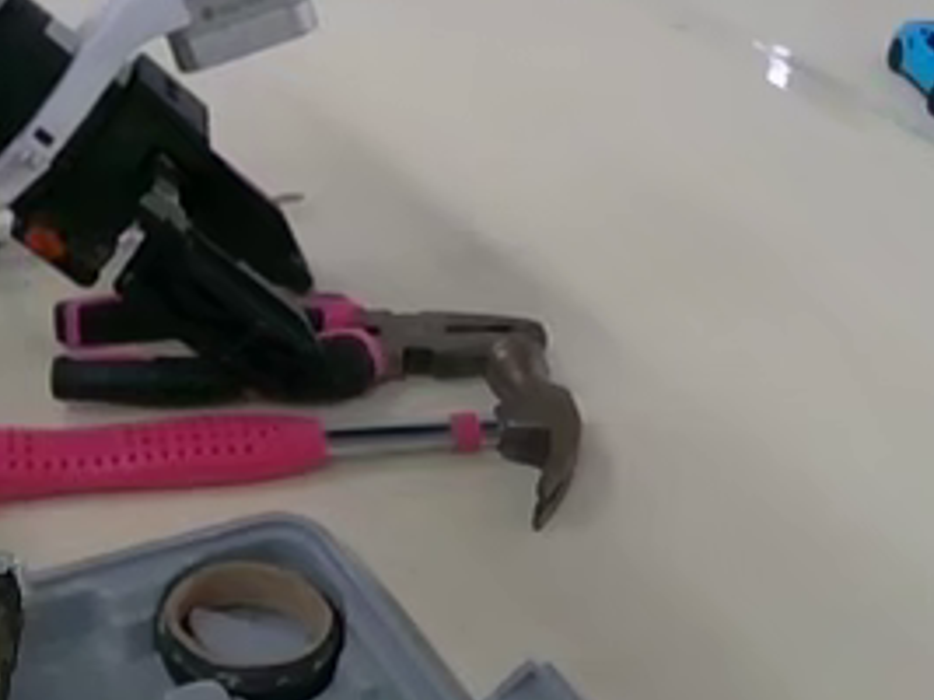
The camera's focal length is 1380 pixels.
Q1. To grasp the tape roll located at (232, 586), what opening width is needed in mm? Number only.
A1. 45

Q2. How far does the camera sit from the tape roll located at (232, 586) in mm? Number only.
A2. 333

